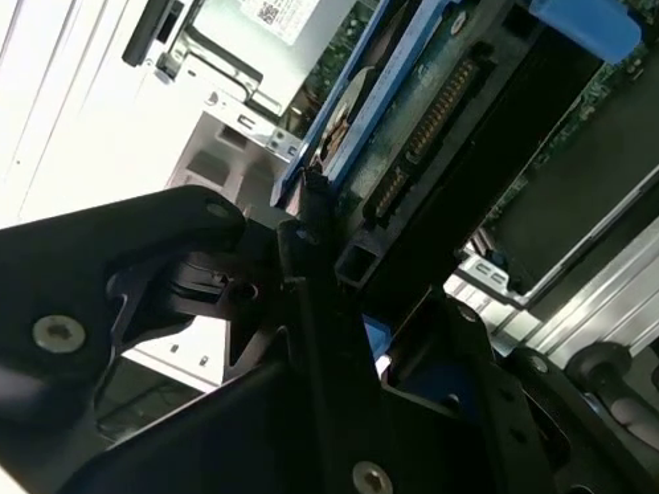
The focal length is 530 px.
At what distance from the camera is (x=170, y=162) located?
53.2 centimetres

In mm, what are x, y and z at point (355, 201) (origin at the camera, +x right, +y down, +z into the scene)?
(6, -11, 132)

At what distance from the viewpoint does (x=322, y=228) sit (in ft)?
0.413

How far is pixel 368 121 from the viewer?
0.147m

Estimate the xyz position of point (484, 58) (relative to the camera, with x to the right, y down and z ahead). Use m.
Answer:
(0.031, -0.037, 0.105)

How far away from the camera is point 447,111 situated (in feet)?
0.363

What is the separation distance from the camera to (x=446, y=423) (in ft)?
0.291

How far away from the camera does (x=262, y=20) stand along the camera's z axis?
1.055 ft

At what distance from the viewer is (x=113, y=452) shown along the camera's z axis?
6.1cm

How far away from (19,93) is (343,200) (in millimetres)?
482

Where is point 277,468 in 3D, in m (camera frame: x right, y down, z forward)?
(-0.007, 0.029, 0.068)

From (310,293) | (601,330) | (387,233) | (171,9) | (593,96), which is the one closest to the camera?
(310,293)

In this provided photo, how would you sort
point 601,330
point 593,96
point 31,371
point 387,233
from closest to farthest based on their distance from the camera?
1. point 31,371
2. point 387,233
3. point 593,96
4. point 601,330

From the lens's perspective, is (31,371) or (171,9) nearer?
(31,371)

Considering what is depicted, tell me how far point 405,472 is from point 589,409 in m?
0.061

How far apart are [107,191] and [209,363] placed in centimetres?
24.9

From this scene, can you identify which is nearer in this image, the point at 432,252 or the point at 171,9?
the point at 432,252

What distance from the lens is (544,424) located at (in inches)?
4.26

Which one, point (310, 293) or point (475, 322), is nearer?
point (310, 293)

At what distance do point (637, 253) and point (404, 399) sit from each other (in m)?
0.607

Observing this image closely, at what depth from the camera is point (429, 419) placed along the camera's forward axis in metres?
0.088

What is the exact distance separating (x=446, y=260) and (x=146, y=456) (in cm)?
8.1

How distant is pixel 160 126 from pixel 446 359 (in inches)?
18.43
